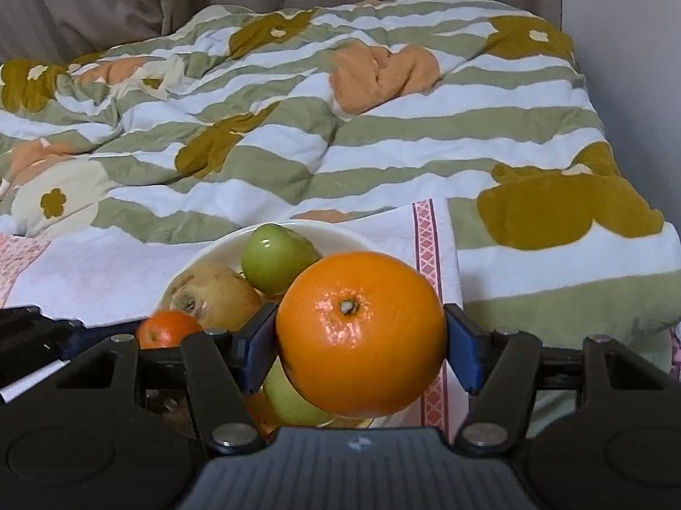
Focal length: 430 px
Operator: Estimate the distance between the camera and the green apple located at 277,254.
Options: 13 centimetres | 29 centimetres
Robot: 29 centimetres
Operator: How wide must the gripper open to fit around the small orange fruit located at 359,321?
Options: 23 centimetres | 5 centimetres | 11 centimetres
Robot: 5 centimetres
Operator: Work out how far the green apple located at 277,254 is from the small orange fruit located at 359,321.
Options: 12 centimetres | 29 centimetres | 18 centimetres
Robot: 18 centimetres
